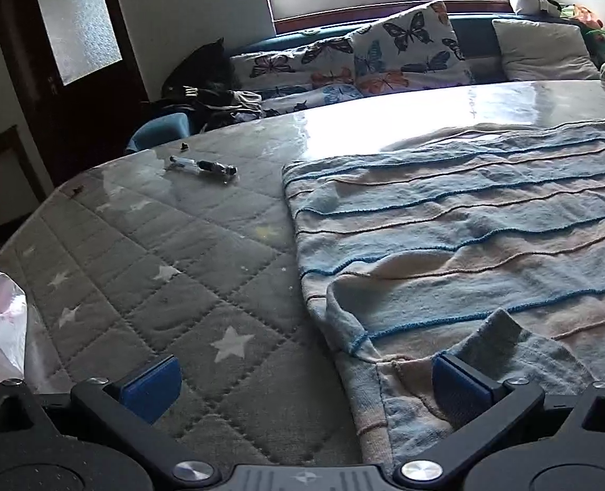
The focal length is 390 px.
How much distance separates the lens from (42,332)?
9.95 inches

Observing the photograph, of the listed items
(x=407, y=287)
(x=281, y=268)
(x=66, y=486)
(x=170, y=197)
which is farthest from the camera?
(x=170, y=197)

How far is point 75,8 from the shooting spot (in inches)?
77.52

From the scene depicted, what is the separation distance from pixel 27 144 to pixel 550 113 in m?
2.75

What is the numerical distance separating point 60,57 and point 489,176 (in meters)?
2.82

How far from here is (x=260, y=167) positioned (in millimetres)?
412

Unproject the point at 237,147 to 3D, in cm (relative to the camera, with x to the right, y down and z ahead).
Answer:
(-8.4, -12.7, 49.4)

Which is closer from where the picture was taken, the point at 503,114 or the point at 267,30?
the point at 503,114

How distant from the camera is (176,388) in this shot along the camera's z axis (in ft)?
0.43

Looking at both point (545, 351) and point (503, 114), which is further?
point (503, 114)

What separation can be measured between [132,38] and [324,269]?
2.22 meters

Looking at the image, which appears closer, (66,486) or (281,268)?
(66,486)

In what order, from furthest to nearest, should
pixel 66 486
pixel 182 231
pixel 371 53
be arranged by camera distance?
pixel 371 53
pixel 182 231
pixel 66 486

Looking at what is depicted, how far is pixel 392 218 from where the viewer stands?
27.8 cm

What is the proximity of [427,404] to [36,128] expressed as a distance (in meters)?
2.78

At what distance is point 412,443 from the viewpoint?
0.13 metres

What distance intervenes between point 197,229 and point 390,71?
1731mm

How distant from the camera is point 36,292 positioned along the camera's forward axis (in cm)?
30.8

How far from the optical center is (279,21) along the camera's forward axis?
2125mm

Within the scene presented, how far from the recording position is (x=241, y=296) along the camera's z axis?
24.2 cm

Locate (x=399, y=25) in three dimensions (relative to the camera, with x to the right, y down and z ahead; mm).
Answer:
(469, -1091, 1684)

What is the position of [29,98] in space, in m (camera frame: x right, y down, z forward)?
(-1.771, -0.977, 1.978)

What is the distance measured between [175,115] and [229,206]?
1239mm
